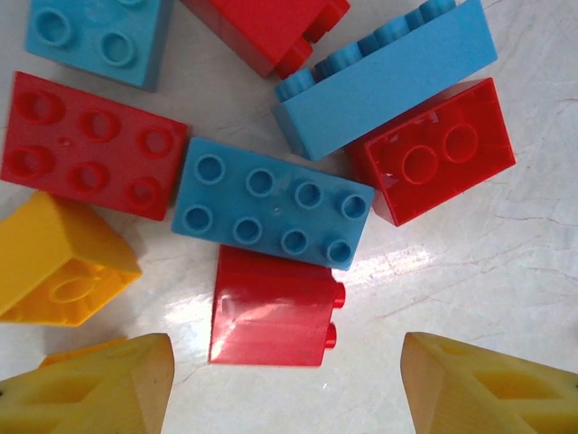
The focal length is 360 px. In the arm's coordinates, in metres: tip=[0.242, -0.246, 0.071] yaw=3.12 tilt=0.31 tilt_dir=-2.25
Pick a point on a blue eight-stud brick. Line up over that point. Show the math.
Blue eight-stud brick: pixel (272, 216)
Where the gripper would land: (273, 315)
Error right in the image ≈ 0.002 m
Error up in the image ≈ 0.030 m
Image right, in the arm's axes = (cos(yaw), sin(yaw)) = (cos(3.12), sin(3.12)) = (-1.000, 0.022)
Image up, in the arm's axes = (-sin(yaw), cos(yaw)) = (-0.022, -1.000)
Move = error right × image right + error up × image up = 0.002 × (-1.000, 0.022) + 0.030 × (-0.022, -1.000) = (-0.003, -0.030) m
Target = tip + move = (0.242, -0.246) + (-0.003, -0.030) = (0.239, -0.276) m
Distance to move = √((-0.003)² + (-0.030)²) = 0.030 m
Lined up to begin with (within 0.02 m)? 0.030 ≥ 0.02, so no
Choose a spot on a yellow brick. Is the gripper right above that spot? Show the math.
Yellow brick: pixel (63, 262)
Where the gripper would land: (273, 315)
Error right in the image ≈ -0.059 m
Error up in the image ≈ 0.022 m
Image right, in the arm's axes = (cos(yaw), sin(yaw)) = (cos(3.12), sin(3.12)) = (-1.000, 0.022)
Image up, in the arm's axes = (-sin(yaw), cos(yaw)) = (-0.022, -1.000)
Move = error right × image right + error up × image up = -0.059 × (-1.000, 0.022) + 0.022 × (-0.022, -1.000) = (0.059, -0.023) m
Target = tip + move = (0.242, -0.246) + (0.059, -0.023) = (0.301, -0.269) m
Distance to move = √(0.059² + (-0.023)²) = 0.063 m
Lined up (within 0.02 m)? 0.063 ≥ 0.02, so no
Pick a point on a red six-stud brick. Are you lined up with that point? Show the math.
Red six-stud brick: pixel (91, 158)
Where the gripper would land: (273, 315)
Error right in the image ≈ -0.052 m
Error up in the image ≈ 0.050 m
Image right, in the arm's axes = (cos(yaw), sin(yaw)) = (cos(3.12), sin(3.12)) = (-1.000, 0.022)
Image up, in the arm's axes = (-sin(yaw), cos(yaw)) = (-0.022, -1.000)
Move = error right × image right + error up × image up = -0.052 × (-1.000, 0.022) + 0.050 × (-0.022, -1.000) = (0.051, -0.051) m
Target = tip + move = (0.242, -0.246) + (0.051, -0.051) = (0.293, -0.297) m
Distance to move = √(0.051² + (-0.051)²) = 0.072 m
Lined up (within 0.02 m)? 0.072 ≥ 0.02, so no
